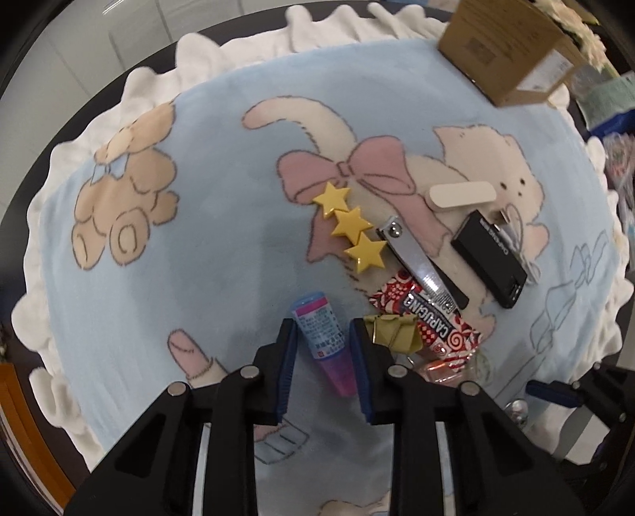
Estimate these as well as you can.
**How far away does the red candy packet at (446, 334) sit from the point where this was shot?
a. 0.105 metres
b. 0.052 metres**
a. 0.105 metres

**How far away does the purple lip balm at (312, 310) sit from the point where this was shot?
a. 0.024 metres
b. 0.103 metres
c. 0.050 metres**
b. 0.103 metres

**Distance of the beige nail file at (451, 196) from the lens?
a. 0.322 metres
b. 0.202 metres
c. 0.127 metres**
c. 0.127 metres

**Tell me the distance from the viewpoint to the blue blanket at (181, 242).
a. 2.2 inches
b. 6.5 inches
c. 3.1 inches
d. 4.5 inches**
d. 4.5 inches

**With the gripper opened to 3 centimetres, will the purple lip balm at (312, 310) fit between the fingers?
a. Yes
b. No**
a. Yes

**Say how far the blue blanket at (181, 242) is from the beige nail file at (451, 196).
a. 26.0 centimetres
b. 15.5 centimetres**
b. 15.5 centimetres

